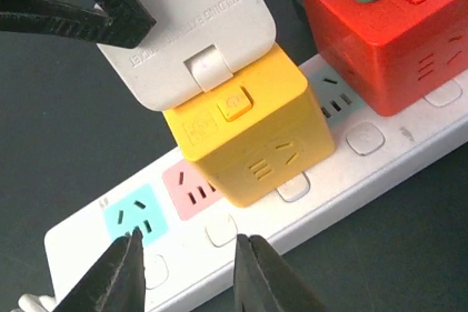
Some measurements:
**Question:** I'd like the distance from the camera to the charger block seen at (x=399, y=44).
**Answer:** 17 cm

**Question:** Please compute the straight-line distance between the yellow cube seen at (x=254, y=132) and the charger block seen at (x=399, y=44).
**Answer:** 7 cm

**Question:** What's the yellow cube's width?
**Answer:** 6 cm

